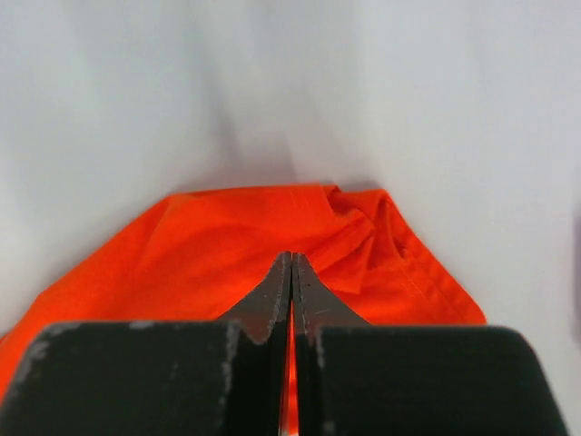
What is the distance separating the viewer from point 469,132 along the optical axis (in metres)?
0.235

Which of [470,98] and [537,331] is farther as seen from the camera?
[537,331]

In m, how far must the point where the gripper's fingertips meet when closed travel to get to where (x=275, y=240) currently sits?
0.080

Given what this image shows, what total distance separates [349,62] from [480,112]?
0.307 ft

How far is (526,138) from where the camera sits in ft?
0.780

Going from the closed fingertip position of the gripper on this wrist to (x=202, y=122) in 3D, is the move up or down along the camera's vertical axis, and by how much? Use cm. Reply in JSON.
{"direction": "up", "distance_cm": 7.9}

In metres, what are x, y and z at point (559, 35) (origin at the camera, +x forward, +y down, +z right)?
(0.225, -0.118, 0.170)

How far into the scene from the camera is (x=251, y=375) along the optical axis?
0.048m

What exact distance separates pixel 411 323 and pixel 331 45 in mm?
191

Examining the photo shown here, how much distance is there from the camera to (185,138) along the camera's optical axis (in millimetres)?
227

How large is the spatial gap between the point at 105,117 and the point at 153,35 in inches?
2.34

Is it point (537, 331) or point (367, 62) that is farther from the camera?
point (537, 331)

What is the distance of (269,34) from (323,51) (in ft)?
0.114

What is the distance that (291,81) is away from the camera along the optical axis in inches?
8.76

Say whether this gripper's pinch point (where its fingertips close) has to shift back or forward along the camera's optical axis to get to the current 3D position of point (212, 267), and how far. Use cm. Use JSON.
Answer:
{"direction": "forward", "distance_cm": 8.0}

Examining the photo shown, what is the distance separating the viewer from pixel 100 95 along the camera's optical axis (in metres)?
0.223

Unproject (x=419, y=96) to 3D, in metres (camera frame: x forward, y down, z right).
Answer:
(0.228, -0.080, 0.081)

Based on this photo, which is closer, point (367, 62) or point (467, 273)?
point (367, 62)

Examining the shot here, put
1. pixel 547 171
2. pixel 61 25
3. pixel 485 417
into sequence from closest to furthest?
1. pixel 485 417
2. pixel 61 25
3. pixel 547 171

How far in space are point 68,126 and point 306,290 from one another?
21.1 centimetres

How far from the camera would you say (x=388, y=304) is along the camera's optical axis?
0.793ft

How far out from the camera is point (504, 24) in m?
0.222

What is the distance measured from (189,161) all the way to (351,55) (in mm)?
123

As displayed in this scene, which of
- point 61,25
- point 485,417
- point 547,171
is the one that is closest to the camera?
point 485,417

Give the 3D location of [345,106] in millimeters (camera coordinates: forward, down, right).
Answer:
(227, -73, 33)

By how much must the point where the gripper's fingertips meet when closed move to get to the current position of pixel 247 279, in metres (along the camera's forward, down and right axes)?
(0.079, 0.021, -0.029)

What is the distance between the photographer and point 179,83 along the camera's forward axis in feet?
0.722
